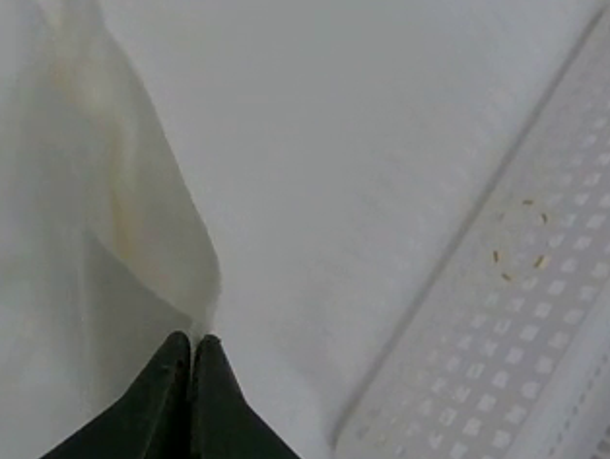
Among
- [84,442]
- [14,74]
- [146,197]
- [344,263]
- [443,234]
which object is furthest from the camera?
[443,234]

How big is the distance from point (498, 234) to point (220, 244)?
133mm

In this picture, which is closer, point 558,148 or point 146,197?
point 146,197

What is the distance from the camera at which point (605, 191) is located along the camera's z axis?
313 millimetres

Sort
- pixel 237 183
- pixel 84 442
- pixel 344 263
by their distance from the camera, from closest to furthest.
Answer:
pixel 84 442
pixel 237 183
pixel 344 263

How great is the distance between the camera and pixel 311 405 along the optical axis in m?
0.339

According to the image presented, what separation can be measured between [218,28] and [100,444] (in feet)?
0.672

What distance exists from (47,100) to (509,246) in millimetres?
206

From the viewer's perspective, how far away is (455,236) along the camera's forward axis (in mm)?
373

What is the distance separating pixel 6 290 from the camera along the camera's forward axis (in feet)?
0.742

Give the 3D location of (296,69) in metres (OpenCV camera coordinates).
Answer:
(-0.004, -0.061, 0.295)

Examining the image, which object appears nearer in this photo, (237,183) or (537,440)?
(537,440)

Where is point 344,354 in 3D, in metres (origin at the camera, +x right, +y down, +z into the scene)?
(0.017, 0.056, 0.345)

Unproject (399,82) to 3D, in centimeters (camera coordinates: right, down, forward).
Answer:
(3.9, -6.2, 33.2)

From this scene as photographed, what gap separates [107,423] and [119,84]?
0.170 metres

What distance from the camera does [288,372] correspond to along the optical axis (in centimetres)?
32.6

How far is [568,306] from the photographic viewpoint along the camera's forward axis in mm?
286

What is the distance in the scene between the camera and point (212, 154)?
27.9 centimetres

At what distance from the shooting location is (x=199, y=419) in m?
0.098

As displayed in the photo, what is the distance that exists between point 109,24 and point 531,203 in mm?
200

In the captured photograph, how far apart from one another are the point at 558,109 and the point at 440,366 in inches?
5.60

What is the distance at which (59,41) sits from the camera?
22.9 centimetres

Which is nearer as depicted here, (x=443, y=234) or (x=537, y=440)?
(x=537, y=440)
